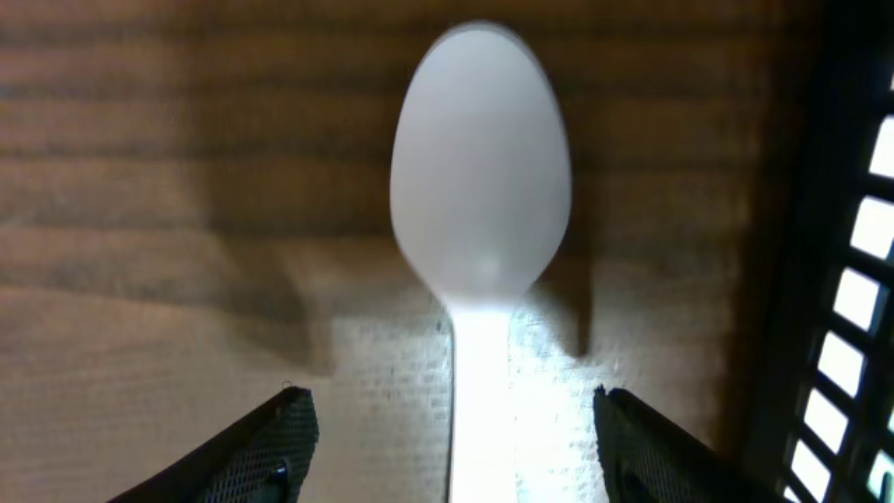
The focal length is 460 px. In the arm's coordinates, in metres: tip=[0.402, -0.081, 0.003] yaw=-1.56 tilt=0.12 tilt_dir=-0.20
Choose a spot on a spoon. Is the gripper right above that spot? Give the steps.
Spoon: pixel (479, 159)
Where the gripper would land: (444, 382)
Error right in the picture ≈ 0.006 m
Error up in the picture ≈ 0.052 m
Picture right, in the arm's axes = (cos(yaw), sin(yaw)) = (cos(-1.56), sin(-1.56)) = (0.011, -1.000)
Picture up, in the arm's axes = (-sin(yaw), cos(yaw)) = (1.000, 0.011)
Move = error right · picture right + error up · picture up = 0.006 · (0.011, -1.000) + 0.052 · (1.000, 0.011) = (0.052, -0.005) m
Target = tip + move = (0.402, -0.081) + (0.052, -0.005) = (0.454, -0.086) m
Length of the move = √(0.052² + (-0.005)²) = 0.052 m
Lined up (within 0.02 m)? 0.052 ≥ 0.02, so no
